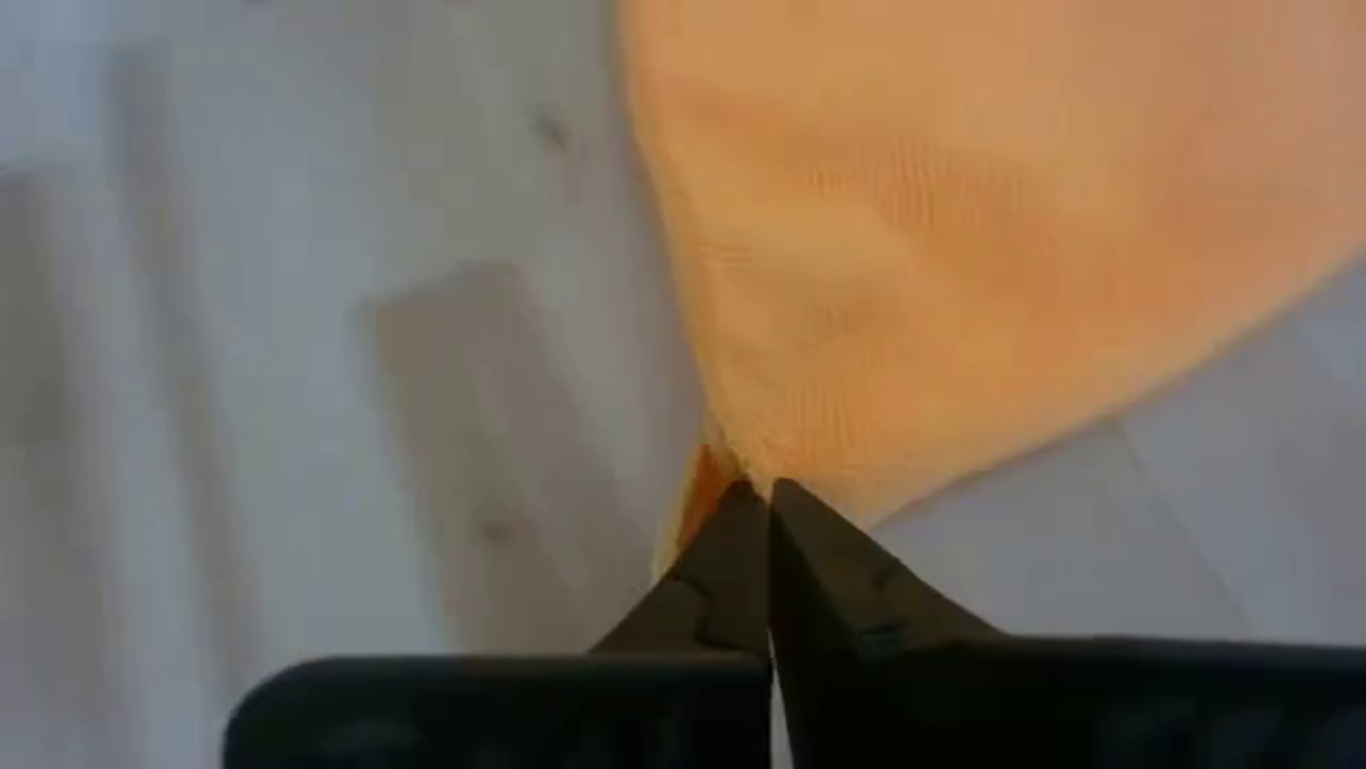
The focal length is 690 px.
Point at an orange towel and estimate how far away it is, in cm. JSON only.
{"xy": [1004, 193], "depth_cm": 14.3}
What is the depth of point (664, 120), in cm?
15.2
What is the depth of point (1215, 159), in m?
0.146
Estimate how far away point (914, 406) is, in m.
0.132
